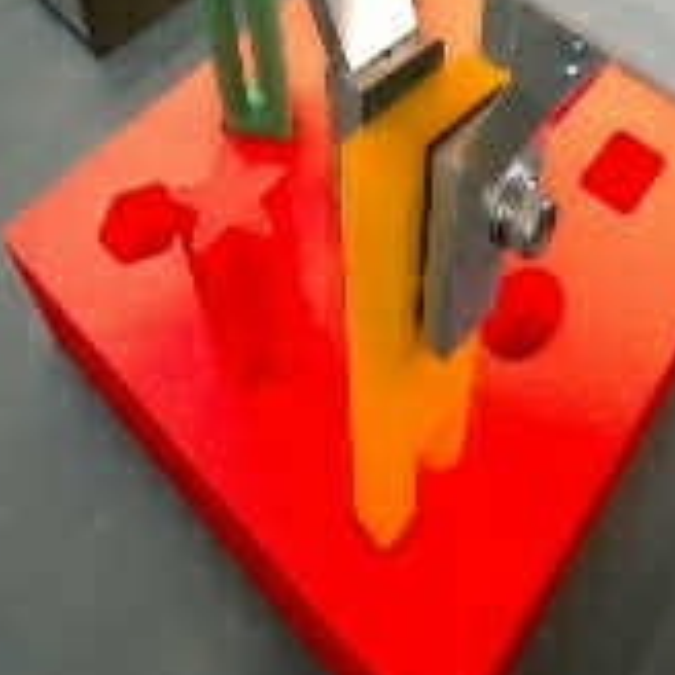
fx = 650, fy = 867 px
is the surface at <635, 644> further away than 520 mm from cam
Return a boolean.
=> false
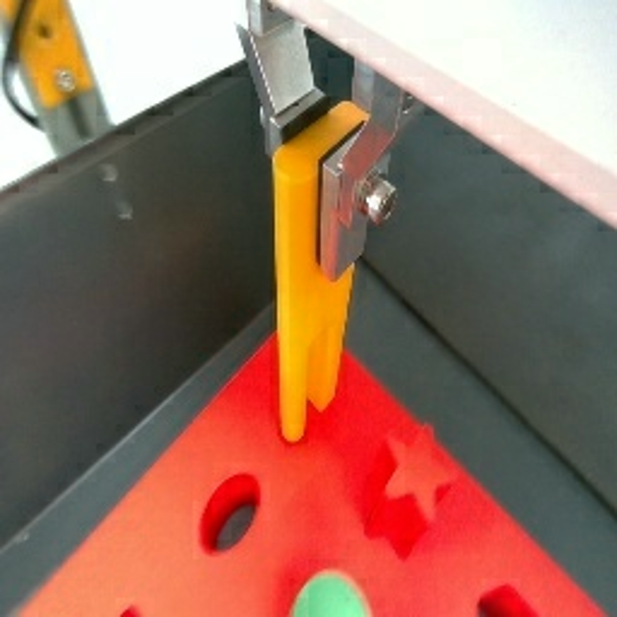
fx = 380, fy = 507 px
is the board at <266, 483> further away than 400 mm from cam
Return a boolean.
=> false
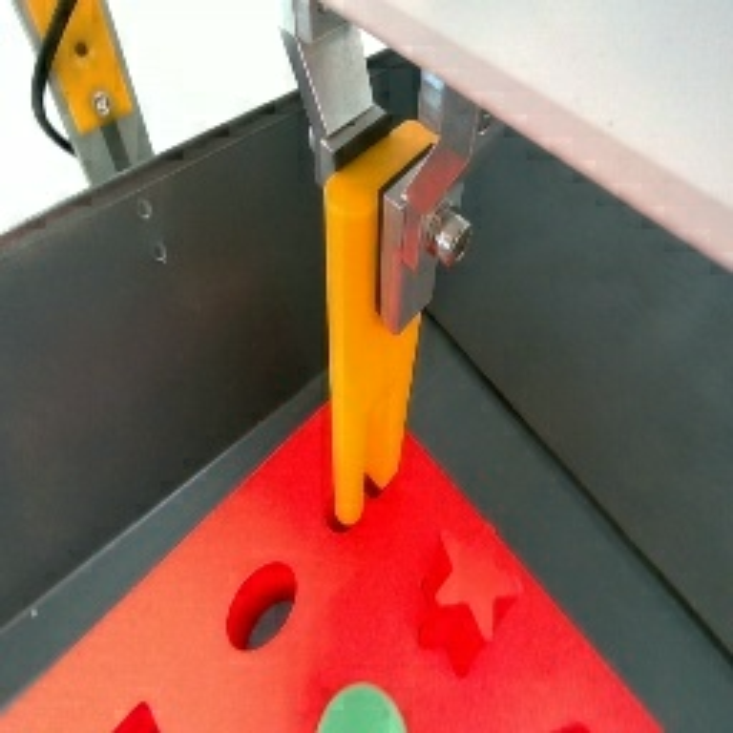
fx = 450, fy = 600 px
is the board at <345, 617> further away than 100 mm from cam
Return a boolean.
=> true
